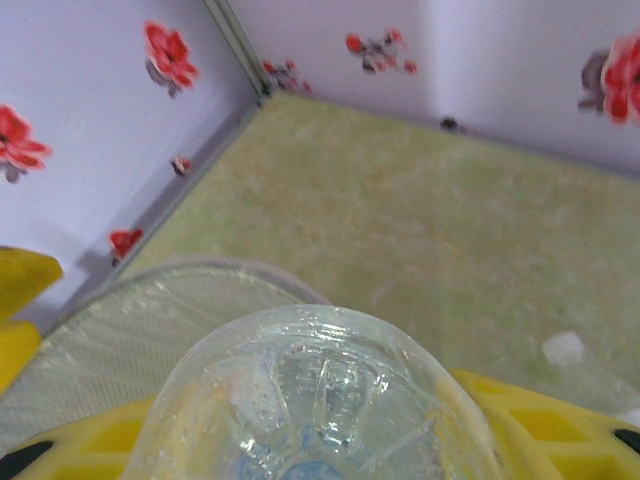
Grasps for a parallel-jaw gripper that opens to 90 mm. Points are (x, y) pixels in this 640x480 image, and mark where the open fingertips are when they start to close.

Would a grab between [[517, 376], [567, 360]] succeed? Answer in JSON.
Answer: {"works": false, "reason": "finger_hits_object"}

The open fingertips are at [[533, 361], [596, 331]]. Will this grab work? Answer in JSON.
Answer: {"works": true}

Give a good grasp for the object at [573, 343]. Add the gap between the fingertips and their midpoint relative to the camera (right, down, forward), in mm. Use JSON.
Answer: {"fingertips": [[543, 334], [591, 363]], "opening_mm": 45, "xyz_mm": [233, 103, 368]}

